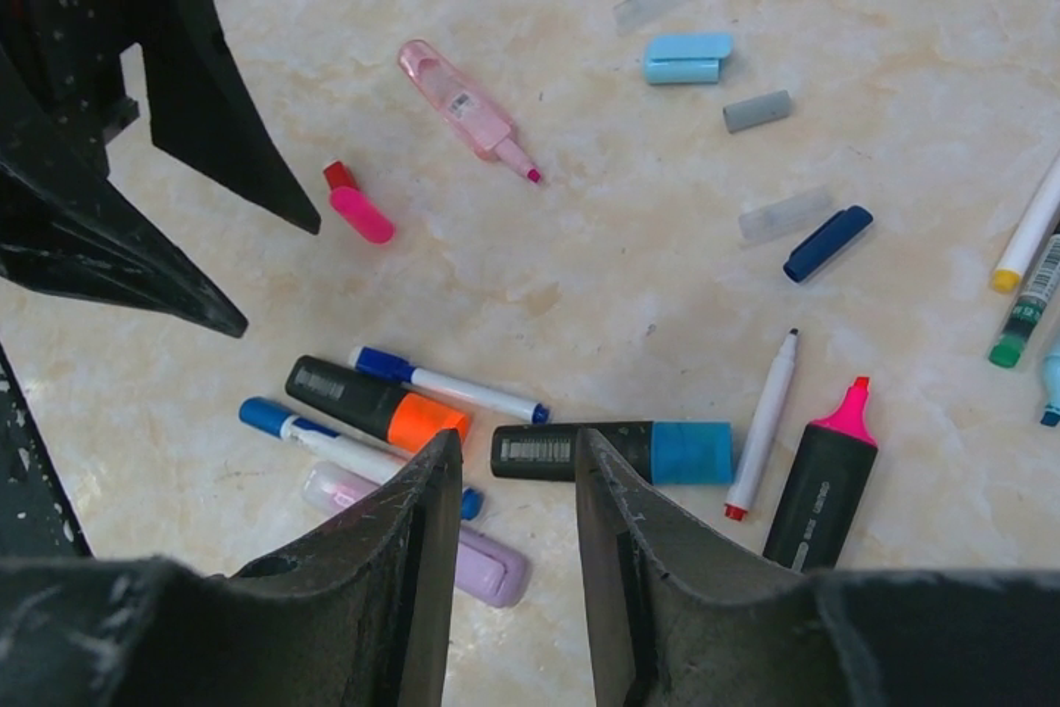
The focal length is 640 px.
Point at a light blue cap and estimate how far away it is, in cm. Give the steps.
Position in the image: (685, 58)
Edges: (645, 59), (724, 57)
Apparent span = √((724 − 645)² + (59 − 57)²) = 79 px
Physical span ≈ 4.0 cm
Depth = focal length × physical span ÷ apparent span = 640 × 4.0 ÷ 79 = 32.4 cm
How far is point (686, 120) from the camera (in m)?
0.330
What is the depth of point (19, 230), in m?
0.212
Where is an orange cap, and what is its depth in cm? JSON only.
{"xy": [424, 416], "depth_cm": 30.2}
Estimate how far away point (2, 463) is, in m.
0.389
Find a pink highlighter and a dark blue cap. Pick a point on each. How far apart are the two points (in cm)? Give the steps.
Pink highlighter: at (473, 114), depth ≈ 35.4 cm
Dark blue cap: at (841, 229), depth ≈ 27.9 cm
Offset across the image ≈ 18.7 cm
Depth offset = 35.4 − 27.9 = 7.5 cm
Distance = √(offset across the image² + depth offset²) = √(18.7² + 7.5²) = 20.1 cm
